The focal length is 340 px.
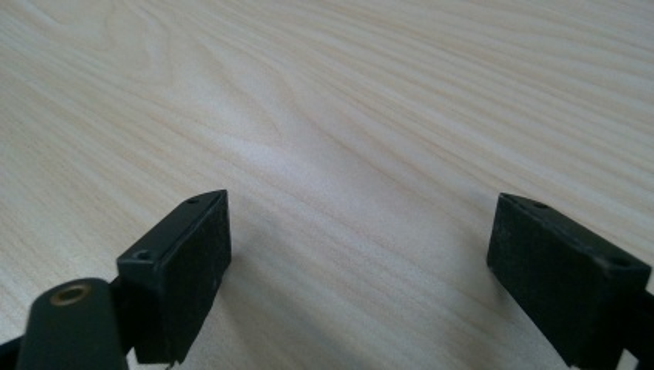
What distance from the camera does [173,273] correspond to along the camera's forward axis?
0.203ft

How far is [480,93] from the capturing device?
0.138m

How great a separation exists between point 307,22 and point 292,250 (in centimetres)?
11.1

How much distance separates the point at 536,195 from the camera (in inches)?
4.57

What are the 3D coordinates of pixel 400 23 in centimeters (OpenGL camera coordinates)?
(3.5, 7.6, -15.8)

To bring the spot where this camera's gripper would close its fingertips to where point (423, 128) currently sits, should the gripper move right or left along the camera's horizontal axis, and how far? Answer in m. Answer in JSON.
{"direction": "right", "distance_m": 0.029}

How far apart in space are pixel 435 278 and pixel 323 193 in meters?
0.045

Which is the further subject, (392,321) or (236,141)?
(236,141)

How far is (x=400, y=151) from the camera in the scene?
0.124m

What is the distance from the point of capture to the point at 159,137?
12.7cm

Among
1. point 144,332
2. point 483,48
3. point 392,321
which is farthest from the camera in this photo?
point 483,48

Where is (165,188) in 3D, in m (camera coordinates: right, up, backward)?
(-0.056, -0.001, -0.116)

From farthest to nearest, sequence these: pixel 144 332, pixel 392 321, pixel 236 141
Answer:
pixel 236 141 > pixel 392 321 > pixel 144 332

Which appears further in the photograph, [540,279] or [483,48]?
[483,48]

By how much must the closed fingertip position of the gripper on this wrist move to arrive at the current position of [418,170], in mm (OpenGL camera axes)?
(24, 12, -8)

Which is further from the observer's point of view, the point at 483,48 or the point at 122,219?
the point at 483,48

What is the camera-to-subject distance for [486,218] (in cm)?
11.2

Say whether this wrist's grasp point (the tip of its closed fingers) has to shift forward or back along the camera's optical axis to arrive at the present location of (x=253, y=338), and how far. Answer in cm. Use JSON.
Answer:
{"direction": "back", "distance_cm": 1.9}

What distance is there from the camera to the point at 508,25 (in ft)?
0.517

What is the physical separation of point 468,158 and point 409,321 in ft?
0.205

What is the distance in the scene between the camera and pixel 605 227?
4.33 inches

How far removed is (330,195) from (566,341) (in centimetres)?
7.3

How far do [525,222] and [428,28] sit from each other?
11.5cm

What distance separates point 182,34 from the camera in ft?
0.508

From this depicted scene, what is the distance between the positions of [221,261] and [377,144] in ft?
0.228

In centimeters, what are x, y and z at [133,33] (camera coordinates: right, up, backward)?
(-9.0, 7.1, -15.6)

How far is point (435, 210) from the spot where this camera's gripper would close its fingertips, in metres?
0.028
